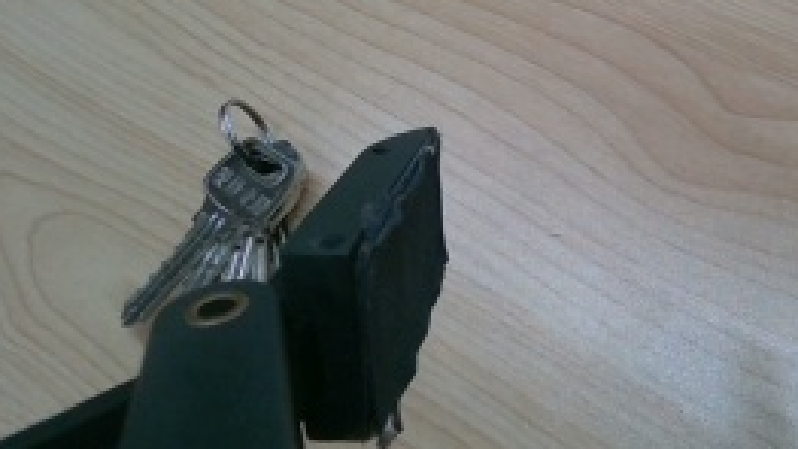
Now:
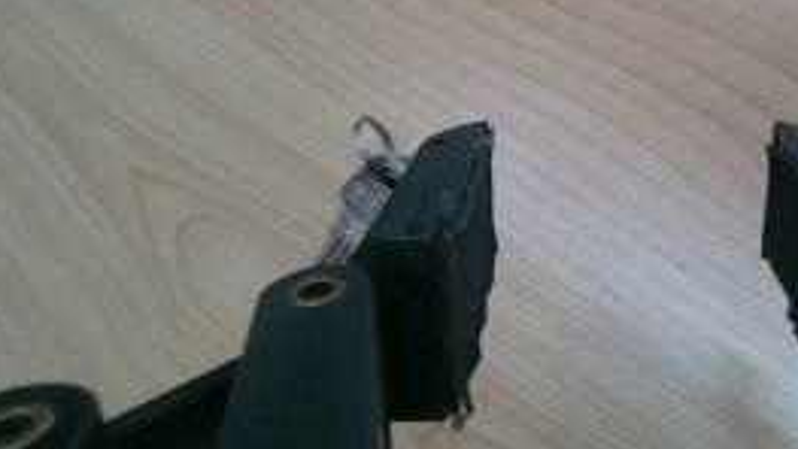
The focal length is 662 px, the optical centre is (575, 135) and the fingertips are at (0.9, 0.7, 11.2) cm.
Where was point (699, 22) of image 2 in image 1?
[580, 1]
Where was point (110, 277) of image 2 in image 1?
out of view
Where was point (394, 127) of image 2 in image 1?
[270, 112]
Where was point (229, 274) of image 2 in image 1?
[86, 270]
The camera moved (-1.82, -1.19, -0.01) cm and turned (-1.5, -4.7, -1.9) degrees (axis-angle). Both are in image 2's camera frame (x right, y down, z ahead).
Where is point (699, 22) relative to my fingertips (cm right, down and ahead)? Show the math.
In image 1: (580, 1)
Lens distortion: small
Corrected for the turn = (580, 1) rotated by (1.5, 4.7, 1.9) degrees = (639, -17)
Shift in x = 639 - 699 = -60 px
Pixels from centre = 639 - 575 = 64 px
Depth = (focal length × move right - pixels from centre × move ahead) / shift = (662 × (-1.82) - 64 × (-0.01)) / (-60) = (-1204.84 - (-0.64)) / (-60) = -1204.2 / (-60) = 20.1 cm
Right of the camera = (x - centre x) × depth / focal length = (699 - 575) × 20.1 / 662 = 3.8 cm
Down from the camera = (y - centre y) × depth / focal length = (22 - 135) × 20.1 / 662 = -3.4 cm
Offset = (right, down, depth) - fingertips = (3.8, -3.4, 20.1) - (0.9, 0.7, 11.2) = (2.9, -4.1, 8.9) cm
Between the fingers? no
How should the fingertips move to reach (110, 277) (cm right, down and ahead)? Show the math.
In image 1: out of view, so can't triangulate
Estimated depth ≈ 18.6 cm
Right of the camera = (x - centre x) × depth / focal length = (110 - 575) × 18.6 / 662 = -13.1 cm
Down from the camera = (y - centre y) × depth / focal length = (277 - 135) × 18.6 / 662 = 4.0 cm
Offset = (right, down, depth) - fingertips = (-13.1, 4.0, 18.6) - (0.9, 0.7, 11.2) = (-14.0, 3.3, 7.4) cm
Between the fingers? no
